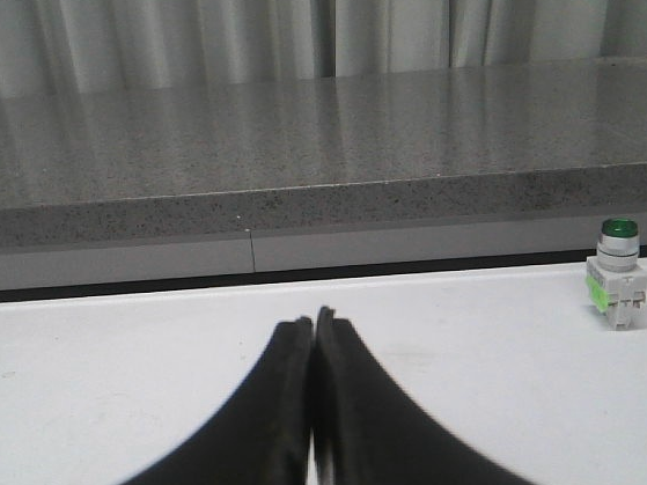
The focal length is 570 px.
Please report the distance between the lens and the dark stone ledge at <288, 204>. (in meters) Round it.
0.51 m.
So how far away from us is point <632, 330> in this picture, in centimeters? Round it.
44 cm.
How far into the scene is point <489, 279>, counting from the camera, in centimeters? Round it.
53 cm.
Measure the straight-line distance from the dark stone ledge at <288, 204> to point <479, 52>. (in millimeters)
731 mm.
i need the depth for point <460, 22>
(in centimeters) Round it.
105 cm.
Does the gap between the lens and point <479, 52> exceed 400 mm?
Yep.
